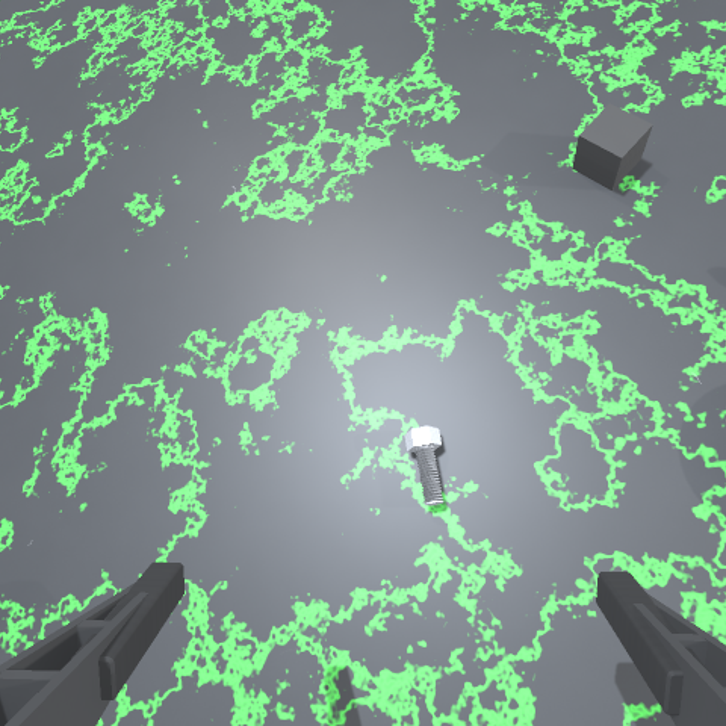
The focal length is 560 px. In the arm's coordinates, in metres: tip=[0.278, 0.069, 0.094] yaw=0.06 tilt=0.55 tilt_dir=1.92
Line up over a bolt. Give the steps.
Bolt: pixel (427, 460)
Spot straight below the gripper: (431, 582)
Error right in the image: about 0.000 m
Error up in the image: about 0.045 m
Image right, in the arm's axes = (cos(yaw), sin(yaw)) = (cos(0.06), sin(0.06)) = (0.998, 0.060)
Image up, in the arm's axes = (-sin(yaw), cos(yaw)) = (-0.060, 0.998)
Move = error right * image right + error up * image up = 0.000 * (0.998, 0.060) + 0.045 * (-0.060, 0.998) = (-0.003, 0.045) m
New position = tip + move = (0.278, 0.069) + (-0.003, 0.045) = (0.275, 0.114) m
Length of the move = sqrt((-0.003)^2 + 0.045^2) = 0.045 m
Lined up already (within 0.02 m)? 0.045 >= 0.02, so no
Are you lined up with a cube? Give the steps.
Cube: pixel (611, 145)
Spot straight below the gripper: (431, 582)
Error right in the image: about 0.083 m
Error up in the image: about 0.179 m
Image right, in the arm's axes = (cos(yaw), sin(yaw)) = (cos(0.06), sin(0.06)) = (0.998, 0.060)
Image up, in the arm's axes = (-sin(yaw), cos(yaw)) = (-0.060, 0.998)
Move = error right * image right + error up * image up = 0.083 * (0.998, 0.060) + 0.179 * (-0.060, 0.998) = (0.072, 0.184) m
New position = tip + move = (0.278, 0.069) + (0.072, 0.184) = (0.350, 0.253) m
Length of the move = sqrt(0.072^2 + 0.184^2) = 0.198 m
Lined up (within 0.02 m)? 0.198 >= 0.02, so no
